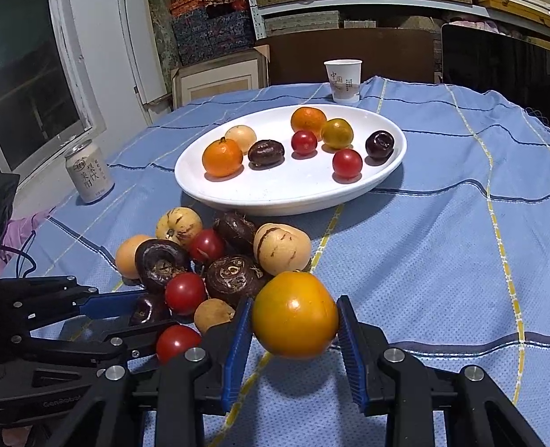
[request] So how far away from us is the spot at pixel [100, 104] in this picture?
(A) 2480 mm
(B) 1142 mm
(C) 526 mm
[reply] (B)
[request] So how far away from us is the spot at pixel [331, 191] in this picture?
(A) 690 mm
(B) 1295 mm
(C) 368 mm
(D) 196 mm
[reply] (D)
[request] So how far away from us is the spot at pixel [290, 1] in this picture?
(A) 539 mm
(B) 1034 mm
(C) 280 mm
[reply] (B)
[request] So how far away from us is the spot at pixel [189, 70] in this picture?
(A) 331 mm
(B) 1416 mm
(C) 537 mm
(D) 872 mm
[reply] (B)
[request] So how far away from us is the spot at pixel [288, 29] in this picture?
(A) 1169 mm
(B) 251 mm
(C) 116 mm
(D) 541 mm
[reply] (A)
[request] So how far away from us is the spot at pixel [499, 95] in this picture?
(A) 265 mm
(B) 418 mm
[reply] (B)
